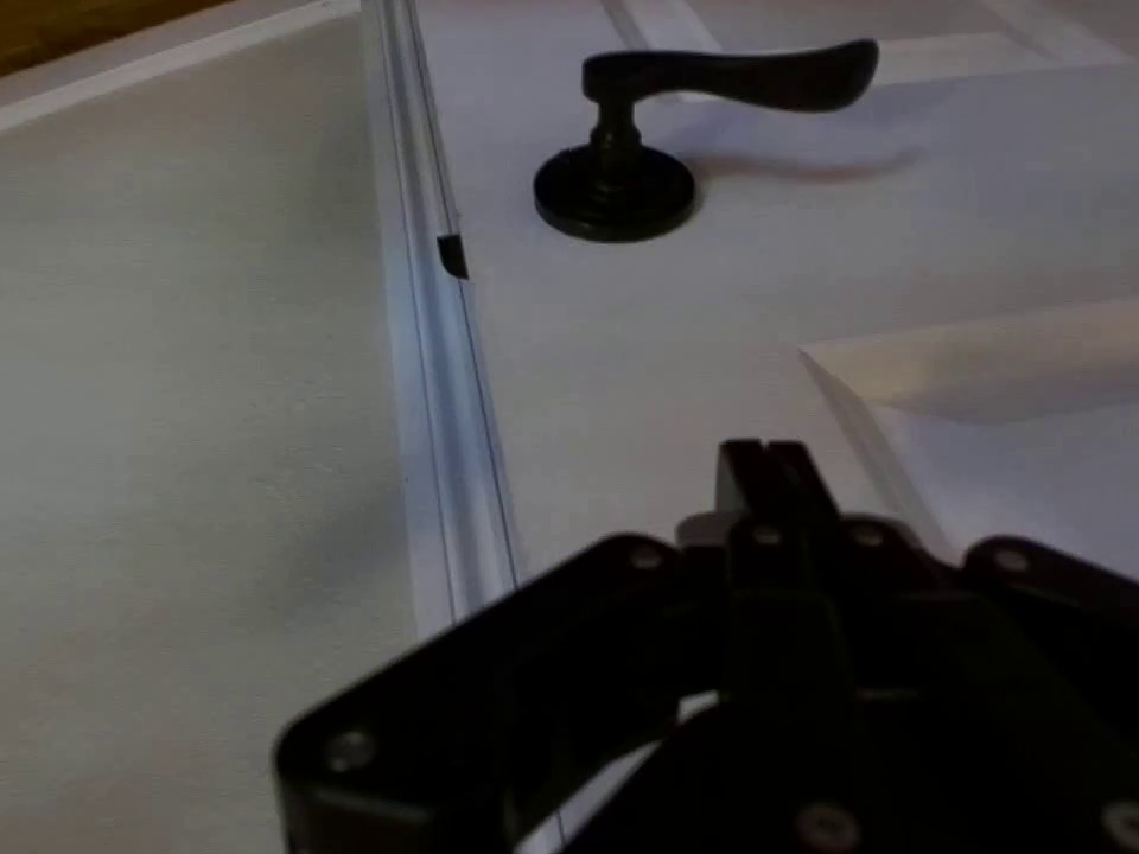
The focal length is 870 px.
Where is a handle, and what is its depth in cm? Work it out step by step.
Position in the image: (810, 81)
Edge pixels: (584, 89), (874, 74)
Span in pixels = √((874 − 584)² + (89 − 74)²) = 290 px
True span ≈ 10.9 cm
Distance = focal length × true span ÷ span in pixels = 870 × 10.9 ÷ 290 = 32.7 cm
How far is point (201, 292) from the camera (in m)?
0.706
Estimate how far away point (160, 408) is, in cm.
62.1
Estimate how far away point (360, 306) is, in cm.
64.9
